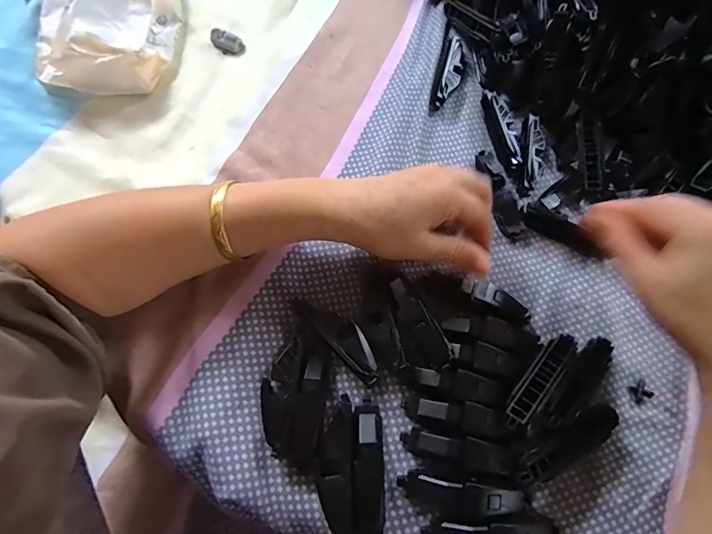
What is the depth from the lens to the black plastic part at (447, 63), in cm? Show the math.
Opposite edges: (452, 27), (431, 113)
Real size across the view ≈ 8.0 cm
Apparent size = √((452 − 431)² + (113 − 27)²) = 89 px
Focal length ≈ 430 px
Depth = focal length × real size ÷ apparent size = 430 × 8.0 ÷ 89 = 38.7 cm
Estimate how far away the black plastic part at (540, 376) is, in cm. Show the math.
Opposite edges: (570, 335), (509, 427)
Real size across the view ≈ 7.2 cm
Apparent size = √((570 − 509)² + (427 − 335)²) = 110 px
Depth = focal length × real size ÷ apparent size = 430 × 7.2 ÷ 110 = 28.1 cm
